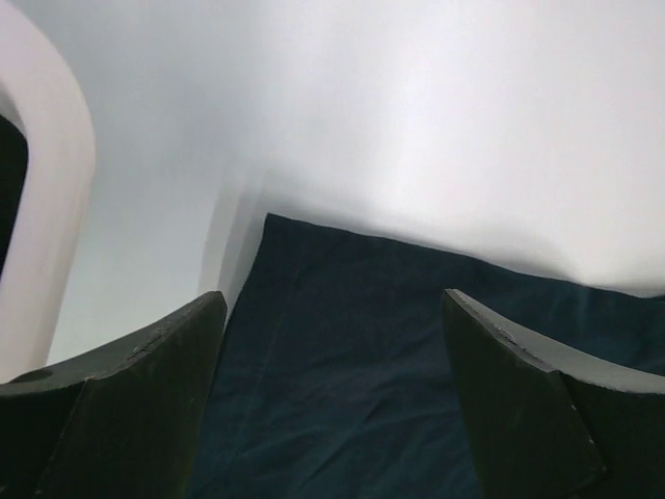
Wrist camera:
Depth reading at the spot at <475, 286>, in mm?
248 mm

What's the distance between the spot at <96, 153> and the spot at <640, 105>, in mm?
326 mm

Please estimate how far the spot at <389, 339> lies from the spot at <475, 286>. Use mm.
64 mm

Next, the distance between the spot at <520, 111> and the spot at <425, 45>. Use mm.
72 mm

